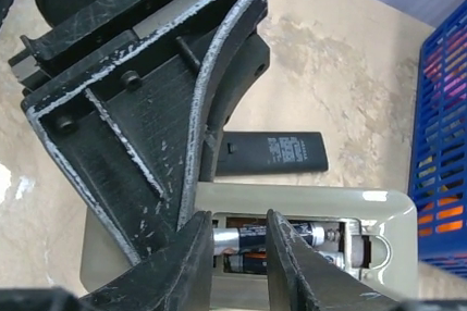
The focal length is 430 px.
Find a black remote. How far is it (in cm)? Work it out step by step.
Location: (272, 151)
Endpoints: (272, 132), (272, 174)
Span in pixels = 174 - 132 = 42 px
Real span: about 4.5 cm
Distance = focal length * real span / span in pixels = 430 * 4.5 / 42 = 46.1 cm
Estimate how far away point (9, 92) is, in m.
0.380
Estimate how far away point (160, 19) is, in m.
0.160
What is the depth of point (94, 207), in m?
0.152
